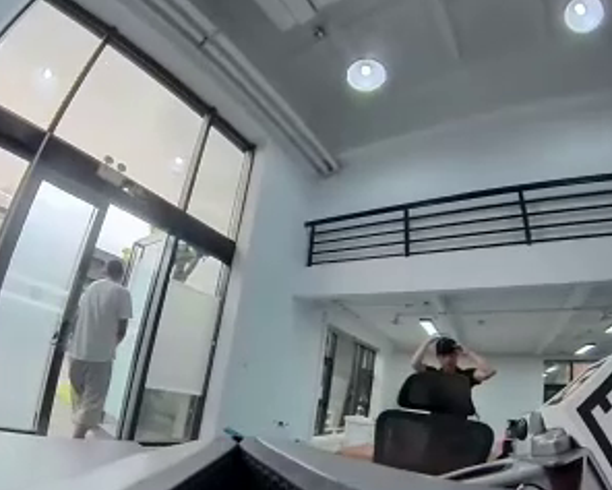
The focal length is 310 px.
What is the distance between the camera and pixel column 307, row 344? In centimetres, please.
484.8
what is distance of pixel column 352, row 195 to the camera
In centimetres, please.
514.8
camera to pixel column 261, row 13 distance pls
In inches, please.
156.9
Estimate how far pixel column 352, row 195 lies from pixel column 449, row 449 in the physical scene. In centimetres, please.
435.8
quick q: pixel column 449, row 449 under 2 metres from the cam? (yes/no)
yes
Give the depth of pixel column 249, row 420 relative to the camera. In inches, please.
136.7
